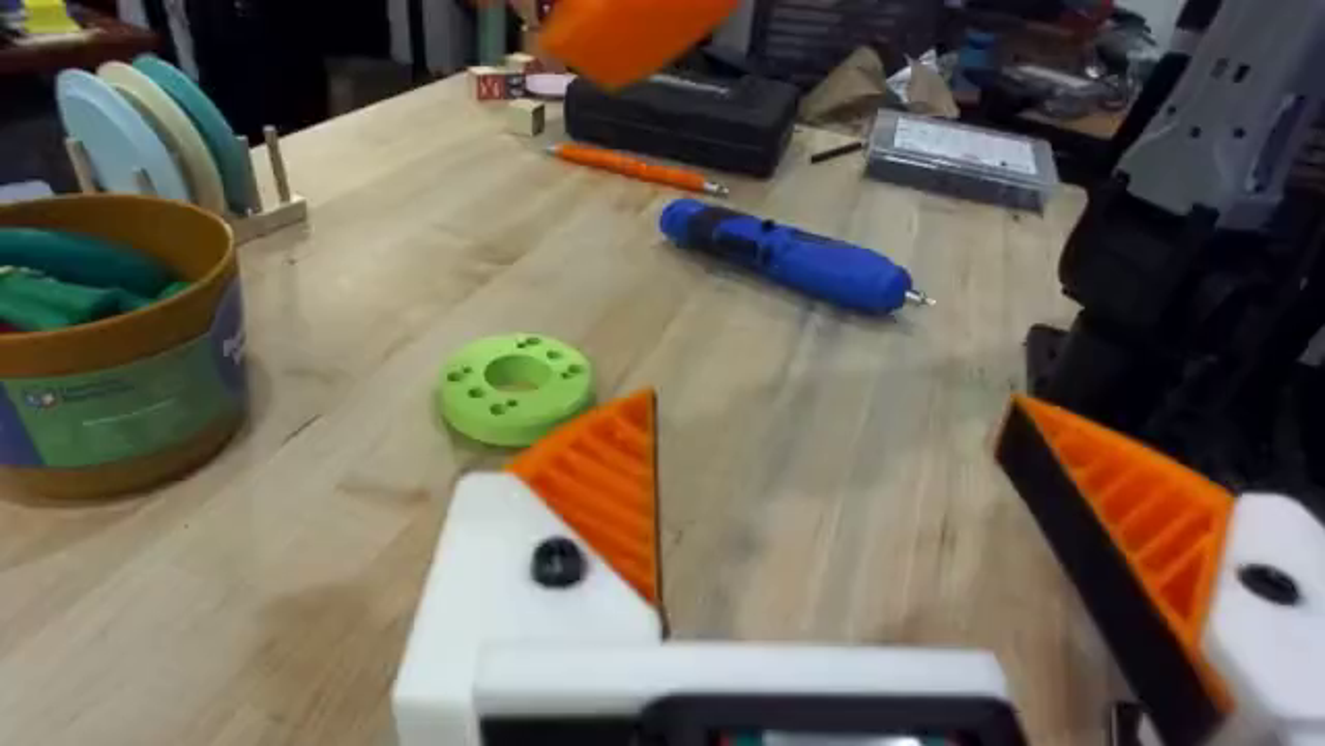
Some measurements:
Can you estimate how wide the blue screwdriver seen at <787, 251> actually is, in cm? Just about 4.7 cm.
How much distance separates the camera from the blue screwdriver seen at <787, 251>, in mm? I'd estimate 568 mm.
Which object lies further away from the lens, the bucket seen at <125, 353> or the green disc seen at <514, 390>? The green disc sits farther back.
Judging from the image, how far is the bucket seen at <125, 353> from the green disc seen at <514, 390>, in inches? About 7.5 in.
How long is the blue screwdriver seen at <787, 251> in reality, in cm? 21.7 cm or so.
